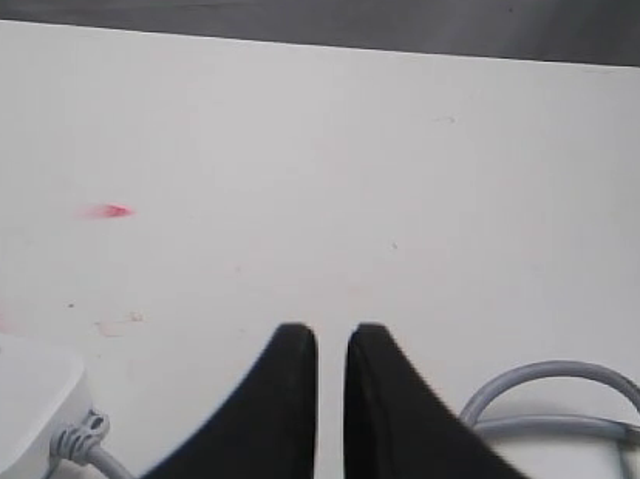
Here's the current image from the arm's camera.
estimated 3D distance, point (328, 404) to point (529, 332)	11.4 cm
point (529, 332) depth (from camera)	39.1 cm
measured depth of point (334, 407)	34.8 cm
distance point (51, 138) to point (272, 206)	18.2 cm
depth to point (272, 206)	48.1 cm
